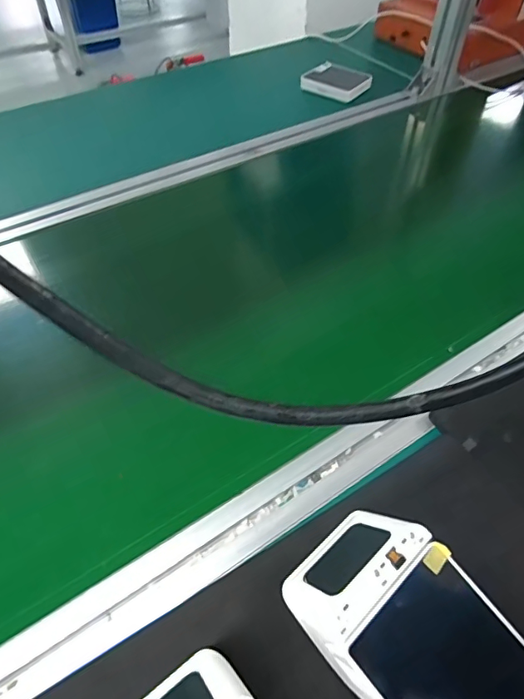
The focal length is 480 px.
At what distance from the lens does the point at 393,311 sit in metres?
1.352

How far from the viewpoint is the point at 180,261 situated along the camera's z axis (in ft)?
8.973

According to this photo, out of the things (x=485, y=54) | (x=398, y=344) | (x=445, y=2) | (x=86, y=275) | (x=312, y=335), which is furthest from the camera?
(x=86, y=275)

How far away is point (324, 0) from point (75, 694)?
6.411ft

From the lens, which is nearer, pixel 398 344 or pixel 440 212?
pixel 440 212

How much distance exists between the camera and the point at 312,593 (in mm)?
265

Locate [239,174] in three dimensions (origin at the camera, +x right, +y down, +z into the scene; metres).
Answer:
(-0.119, -0.908, 2.484)

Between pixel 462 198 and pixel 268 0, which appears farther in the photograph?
pixel 268 0

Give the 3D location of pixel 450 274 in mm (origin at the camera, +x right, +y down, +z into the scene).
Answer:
(473, -189, 1202)

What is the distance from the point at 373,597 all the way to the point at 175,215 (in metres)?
2.592

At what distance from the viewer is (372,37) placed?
0.933 meters

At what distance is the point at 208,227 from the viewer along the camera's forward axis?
2.649 meters

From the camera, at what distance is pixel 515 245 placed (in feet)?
3.784

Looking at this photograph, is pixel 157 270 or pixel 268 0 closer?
pixel 268 0

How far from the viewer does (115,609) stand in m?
0.324

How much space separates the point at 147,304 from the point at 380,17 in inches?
83.26

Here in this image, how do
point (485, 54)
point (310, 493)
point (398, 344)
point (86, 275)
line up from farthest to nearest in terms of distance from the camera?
1. point (86, 275)
2. point (398, 344)
3. point (485, 54)
4. point (310, 493)

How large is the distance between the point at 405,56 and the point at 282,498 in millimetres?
903

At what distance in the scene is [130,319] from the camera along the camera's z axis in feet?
9.114

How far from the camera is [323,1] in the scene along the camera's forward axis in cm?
162.0

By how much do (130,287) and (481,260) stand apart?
201.1 cm

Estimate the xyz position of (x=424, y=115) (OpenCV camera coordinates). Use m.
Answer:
(0.279, -0.401, 0.820)

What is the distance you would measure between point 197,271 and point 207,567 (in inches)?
100.32
